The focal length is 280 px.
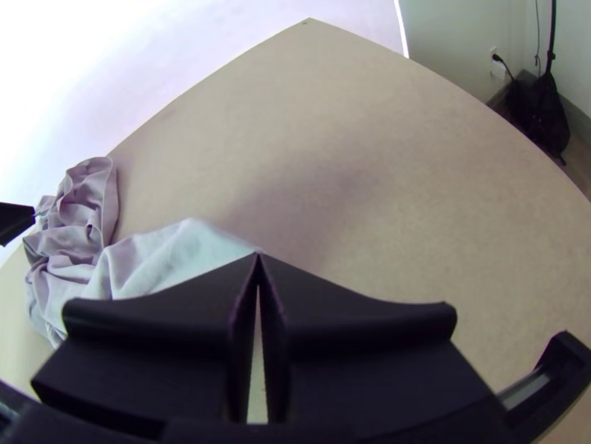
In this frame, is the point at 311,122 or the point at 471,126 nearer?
the point at 471,126

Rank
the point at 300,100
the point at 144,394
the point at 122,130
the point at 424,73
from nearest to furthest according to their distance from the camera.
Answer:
the point at 144,394 → the point at 424,73 → the point at 300,100 → the point at 122,130

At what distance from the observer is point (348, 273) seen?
0.196 metres

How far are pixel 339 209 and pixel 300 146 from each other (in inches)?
3.27

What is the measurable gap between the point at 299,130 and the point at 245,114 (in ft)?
0.298

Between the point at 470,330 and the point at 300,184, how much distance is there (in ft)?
0.595

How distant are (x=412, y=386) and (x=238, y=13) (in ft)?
1.801

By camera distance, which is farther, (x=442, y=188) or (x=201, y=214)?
(x=201, y=214)

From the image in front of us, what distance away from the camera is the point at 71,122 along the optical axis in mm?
387

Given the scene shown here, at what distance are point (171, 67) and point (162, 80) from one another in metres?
0.031

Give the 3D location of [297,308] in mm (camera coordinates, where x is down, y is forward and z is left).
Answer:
(17, 53, -1)

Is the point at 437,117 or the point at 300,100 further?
the point at 300,100

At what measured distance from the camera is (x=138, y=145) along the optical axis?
404 mm

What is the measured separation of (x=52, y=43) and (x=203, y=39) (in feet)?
0.948

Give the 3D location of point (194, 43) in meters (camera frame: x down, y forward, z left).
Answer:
(-0.314, 0.404, 0.174)

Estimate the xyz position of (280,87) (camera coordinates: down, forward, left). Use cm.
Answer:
(-17.0, 33.0, 1.6)

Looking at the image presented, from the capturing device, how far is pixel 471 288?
0.157m

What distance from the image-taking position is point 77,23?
0.272 metres

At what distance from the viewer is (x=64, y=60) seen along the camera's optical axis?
30.4 cm

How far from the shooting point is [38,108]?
33.1 centimetres

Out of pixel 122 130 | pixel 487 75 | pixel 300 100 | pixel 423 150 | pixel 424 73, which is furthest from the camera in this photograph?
pixel 487 75

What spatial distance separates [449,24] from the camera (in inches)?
24.57

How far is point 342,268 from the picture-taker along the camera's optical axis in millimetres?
199
